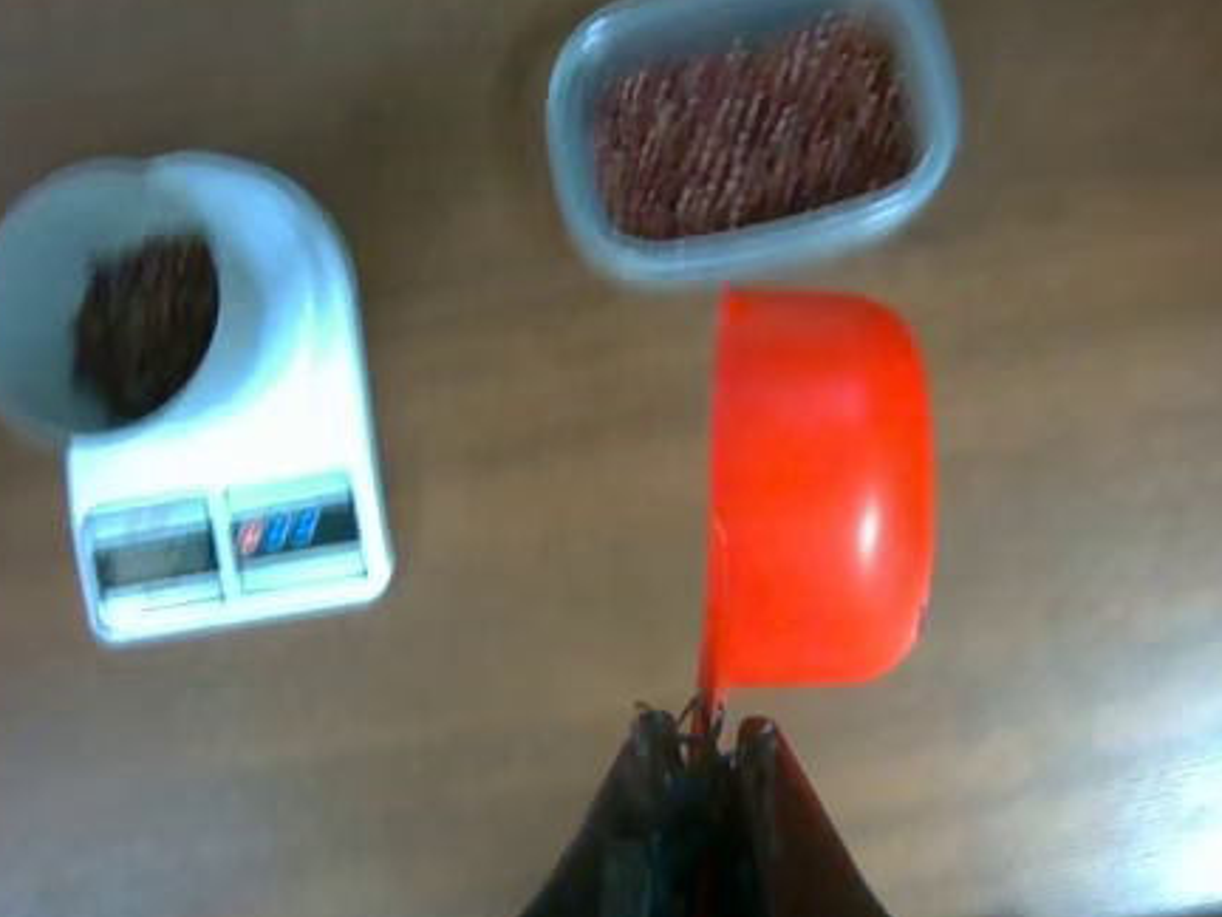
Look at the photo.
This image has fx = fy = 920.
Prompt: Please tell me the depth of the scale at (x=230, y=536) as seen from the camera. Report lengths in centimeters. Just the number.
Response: 43.9

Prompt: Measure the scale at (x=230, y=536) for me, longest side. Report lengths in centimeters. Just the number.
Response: 21.8

